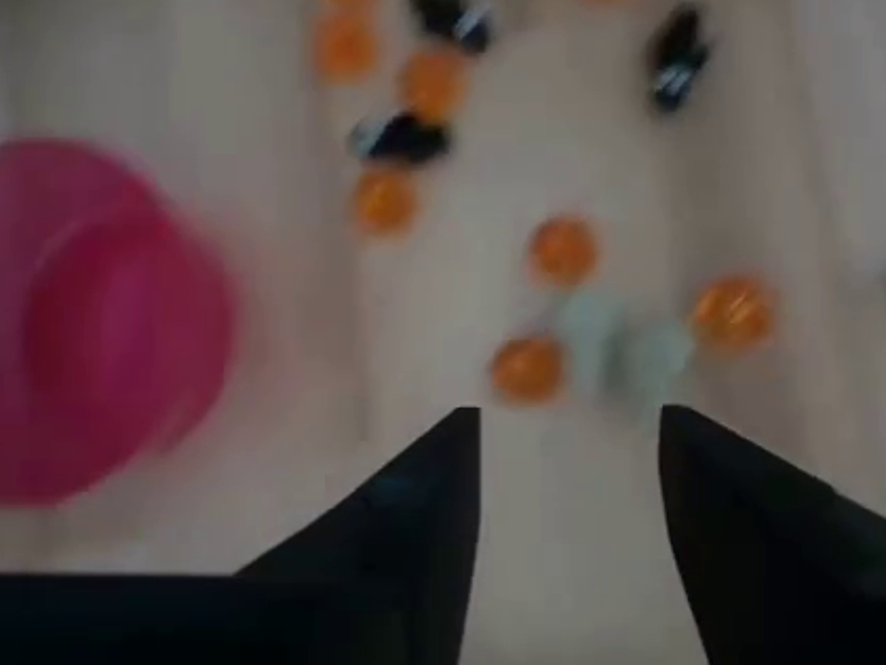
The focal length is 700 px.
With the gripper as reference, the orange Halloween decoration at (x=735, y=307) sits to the right.
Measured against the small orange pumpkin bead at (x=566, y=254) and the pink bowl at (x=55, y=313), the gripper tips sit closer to the small orange pumpkin bead.
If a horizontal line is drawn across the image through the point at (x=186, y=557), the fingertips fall above it.
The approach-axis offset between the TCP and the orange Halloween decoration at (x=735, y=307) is 4.5 in.
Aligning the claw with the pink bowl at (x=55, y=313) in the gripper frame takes 7.1 in to the left and 1.4 in down.
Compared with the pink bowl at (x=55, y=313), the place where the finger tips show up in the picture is lower.
